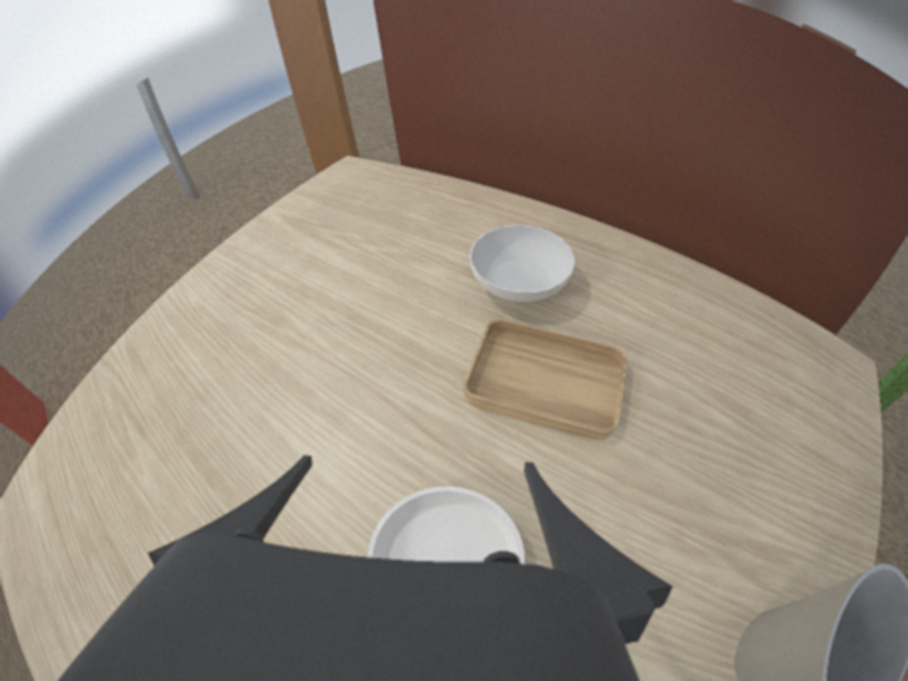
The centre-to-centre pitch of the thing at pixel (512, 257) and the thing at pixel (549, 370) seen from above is 4 in.
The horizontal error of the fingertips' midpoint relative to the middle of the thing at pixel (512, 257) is 9 in.
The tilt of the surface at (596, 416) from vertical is 90 degrees.
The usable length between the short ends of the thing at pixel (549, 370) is 4 in.
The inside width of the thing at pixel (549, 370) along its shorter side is 3 in.
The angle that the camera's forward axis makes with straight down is 38 degrees.
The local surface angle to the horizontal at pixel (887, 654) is 82 degrees.
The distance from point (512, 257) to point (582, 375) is 6 in.
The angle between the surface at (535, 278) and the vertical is 90 degrees.
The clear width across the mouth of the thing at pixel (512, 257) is 4 in.
